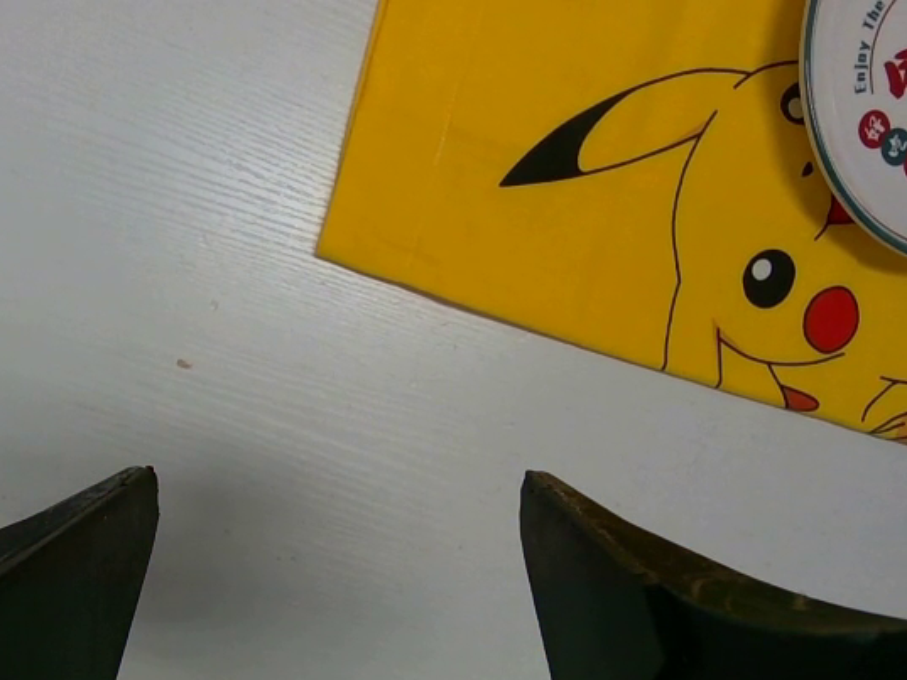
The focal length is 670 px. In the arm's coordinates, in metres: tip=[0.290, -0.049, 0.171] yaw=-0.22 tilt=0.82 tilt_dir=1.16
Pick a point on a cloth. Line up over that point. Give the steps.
Cloth: pixel (575, 220)
Spot straight below the gripper: (280, 418)
Gap right in the image: about 0.138 m
Gap up in the image: about 0.092 m
Image right, in the arm's axes = (cos(yaw), sin(yaw)) = (cos(-0.22), sin(-0.22)) = (0.976, -0.218)
Image up, in the arm's axes = (-sin(yaw), cos(yaw)) = (0.218, 0.976)
Move = gap right * image right + gap up * image up = 0.138 * (0.976, -0.218) + 0.092 * (0.218, 0.976) = (0.155, 0.060) m
Goal = tip + move = (0.290, -0.049) + (0.155, 0.060) = (0.445, 0.011) m
Length of the move = sqrt(0.155^2 + 0.060^2) = 0.166 m
Lined up already (within 0.02 m)? 0.166 >= 0.02, so no
